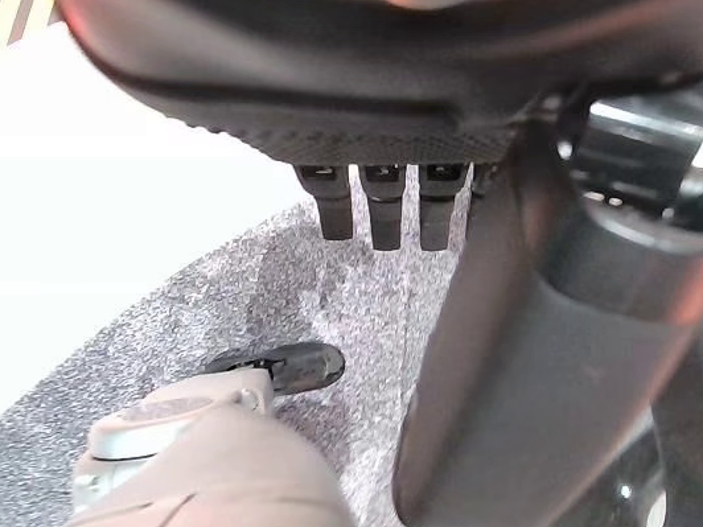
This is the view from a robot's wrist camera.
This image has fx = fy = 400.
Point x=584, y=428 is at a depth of 6 cm.
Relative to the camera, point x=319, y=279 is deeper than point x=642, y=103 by 53 cm.
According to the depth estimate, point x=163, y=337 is 54 cm from the camera.
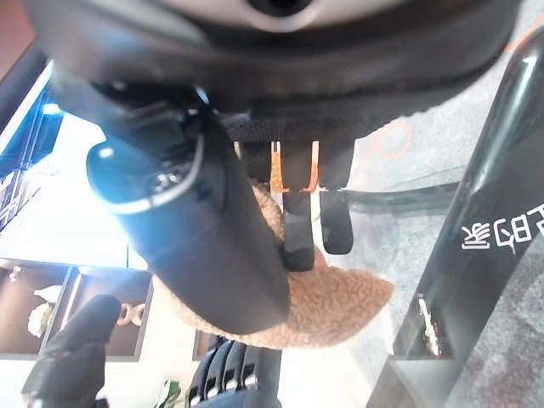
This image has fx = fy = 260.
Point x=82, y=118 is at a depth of 5 cm.
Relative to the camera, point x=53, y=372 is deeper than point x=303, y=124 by 6 cm.
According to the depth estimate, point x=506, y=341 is 22 cm from the camera.
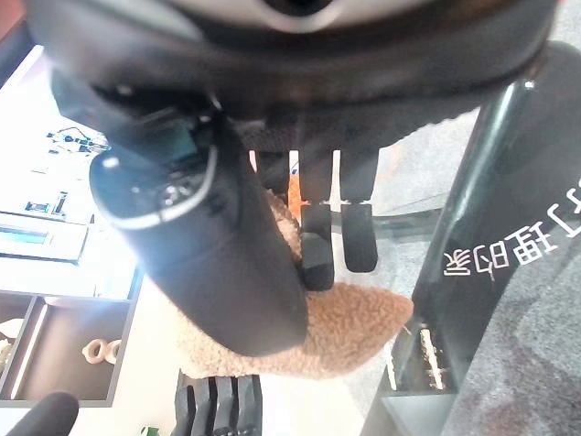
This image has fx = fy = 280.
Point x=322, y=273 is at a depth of 10 cm.
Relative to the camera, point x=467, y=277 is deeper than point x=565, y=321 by 7 cm.
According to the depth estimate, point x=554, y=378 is 17 cm from the camera.
